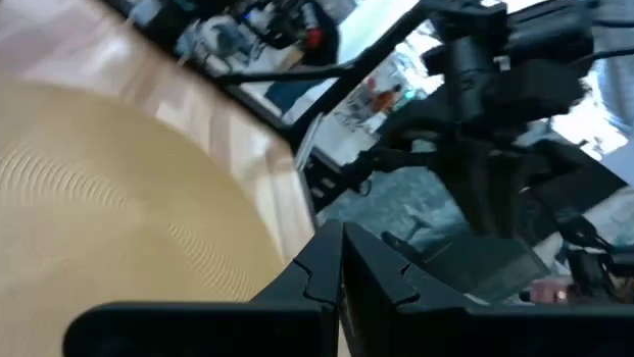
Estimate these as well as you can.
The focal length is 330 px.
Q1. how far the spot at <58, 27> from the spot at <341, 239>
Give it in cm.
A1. 54.9 cm

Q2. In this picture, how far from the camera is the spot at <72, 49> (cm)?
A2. 43.1 cm

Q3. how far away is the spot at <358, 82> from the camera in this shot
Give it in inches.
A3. 29.2 in

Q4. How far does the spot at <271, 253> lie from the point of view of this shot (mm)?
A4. 452 mm

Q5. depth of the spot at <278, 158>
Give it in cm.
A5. 72.3 cm

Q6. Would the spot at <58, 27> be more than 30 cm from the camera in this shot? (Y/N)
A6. Y

